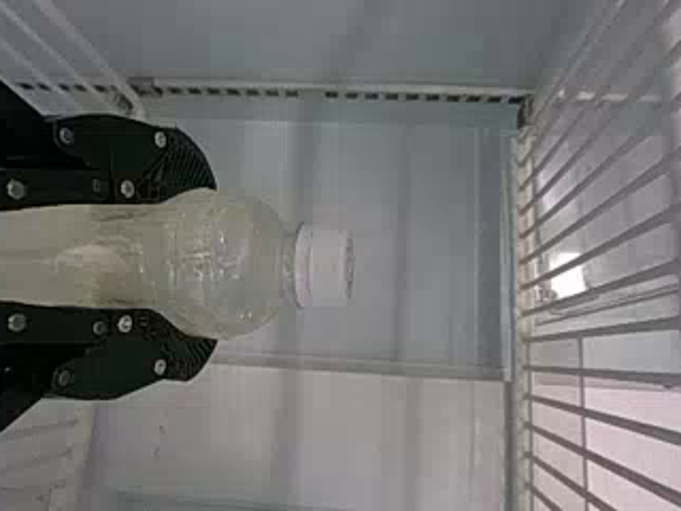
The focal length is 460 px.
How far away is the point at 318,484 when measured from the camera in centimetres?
29.1

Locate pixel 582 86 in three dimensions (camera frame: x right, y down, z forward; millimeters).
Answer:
(121, -85, 223)

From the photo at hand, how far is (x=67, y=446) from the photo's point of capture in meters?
0.290

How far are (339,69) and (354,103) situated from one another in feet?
0.118

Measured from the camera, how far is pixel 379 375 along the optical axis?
11.91 inches

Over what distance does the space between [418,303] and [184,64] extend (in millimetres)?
226

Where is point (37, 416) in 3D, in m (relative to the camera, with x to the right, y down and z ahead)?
(-0.176, 0.093, 0.275)

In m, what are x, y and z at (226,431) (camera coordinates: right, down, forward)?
(-0.073, 0.114, 0.302)

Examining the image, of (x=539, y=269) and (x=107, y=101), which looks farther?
(x=107, y=101)

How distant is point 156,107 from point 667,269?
13.32 inches

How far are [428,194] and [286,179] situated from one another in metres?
0.107

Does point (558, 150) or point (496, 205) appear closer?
point (558, 150)

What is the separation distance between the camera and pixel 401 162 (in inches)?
13.62

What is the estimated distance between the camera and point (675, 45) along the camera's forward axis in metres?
0.141

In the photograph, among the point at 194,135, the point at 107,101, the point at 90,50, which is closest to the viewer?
the point at 90,50

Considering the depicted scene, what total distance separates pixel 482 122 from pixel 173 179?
0.249 m

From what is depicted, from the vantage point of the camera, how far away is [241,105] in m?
0.343

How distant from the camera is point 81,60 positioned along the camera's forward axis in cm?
29.4

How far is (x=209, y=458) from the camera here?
0.981 ft

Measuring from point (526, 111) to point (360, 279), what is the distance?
0.530 feet

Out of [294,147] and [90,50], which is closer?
[90,50]

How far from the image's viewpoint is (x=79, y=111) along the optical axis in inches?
11.73

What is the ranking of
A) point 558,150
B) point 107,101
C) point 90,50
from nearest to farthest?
point 558,150 → point 90,50 → point 107,101
